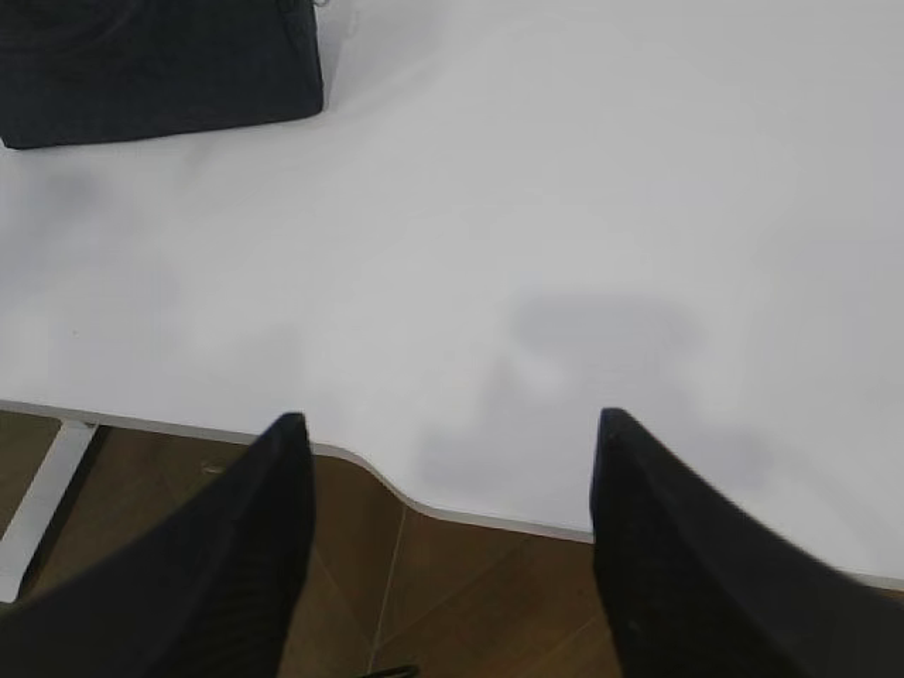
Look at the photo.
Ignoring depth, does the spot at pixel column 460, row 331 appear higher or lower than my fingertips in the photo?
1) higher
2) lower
1
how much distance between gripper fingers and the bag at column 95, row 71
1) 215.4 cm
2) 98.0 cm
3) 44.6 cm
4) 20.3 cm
3
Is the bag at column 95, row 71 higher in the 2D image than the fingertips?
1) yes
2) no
1
